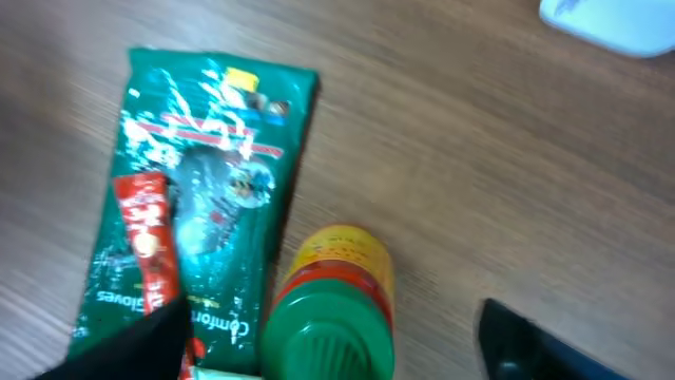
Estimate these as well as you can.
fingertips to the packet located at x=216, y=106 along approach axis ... 17.3 cm
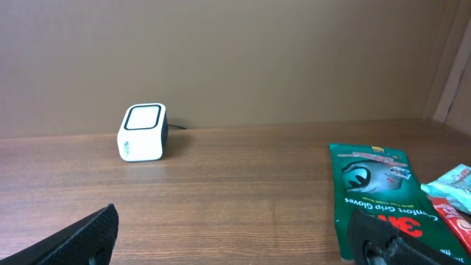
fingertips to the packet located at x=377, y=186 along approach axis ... 22.9 cm
